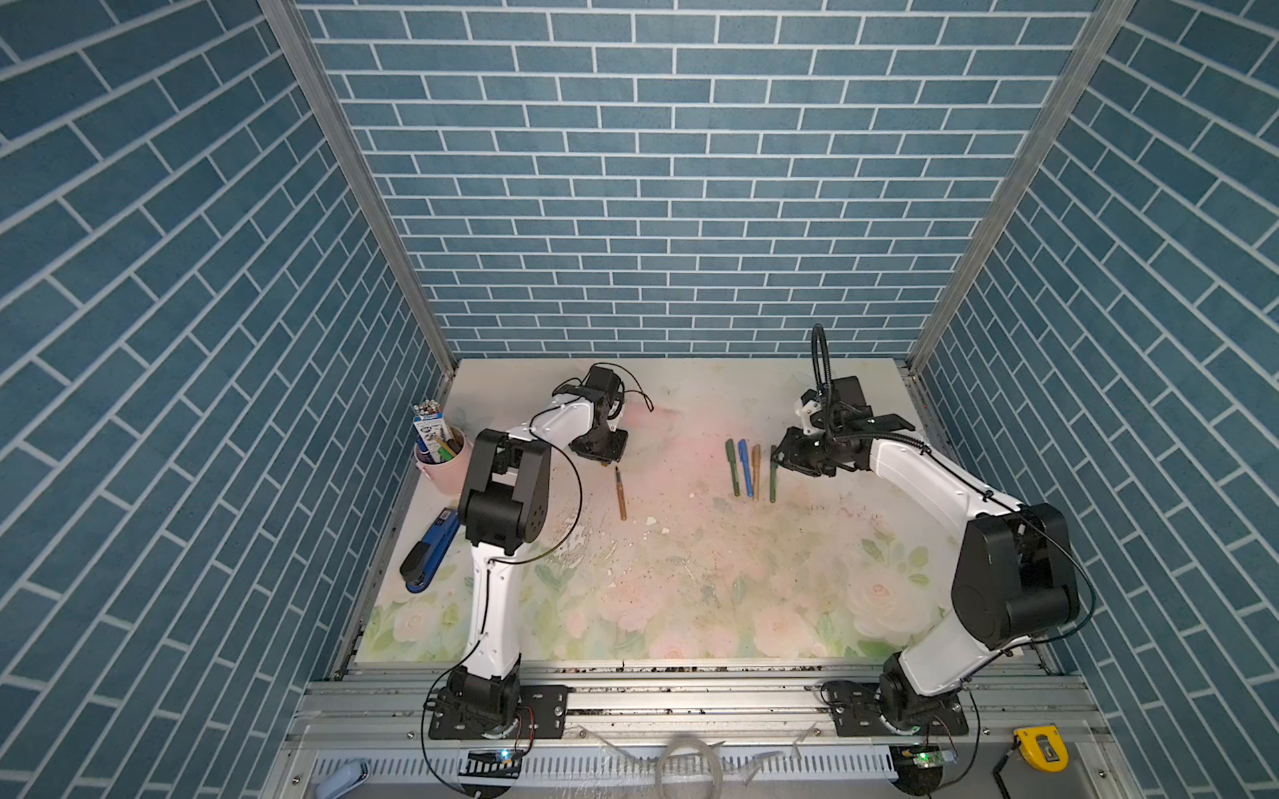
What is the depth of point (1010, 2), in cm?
72.2
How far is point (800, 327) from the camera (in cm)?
119.1
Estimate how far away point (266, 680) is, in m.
0.694
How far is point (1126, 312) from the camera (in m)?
0.700
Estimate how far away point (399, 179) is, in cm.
91.7
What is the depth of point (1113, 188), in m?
0.728
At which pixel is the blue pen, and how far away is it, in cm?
(742, 447), 106.8 cm
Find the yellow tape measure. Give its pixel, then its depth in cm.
(1044, 747), 70.6 cm
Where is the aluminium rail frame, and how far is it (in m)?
(638, 728), 0.744 m
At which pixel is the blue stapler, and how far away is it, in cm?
(418, 568), 85.6 cm
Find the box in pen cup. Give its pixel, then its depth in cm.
(428, 418), 87.0 cm
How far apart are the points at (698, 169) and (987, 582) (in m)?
0.785
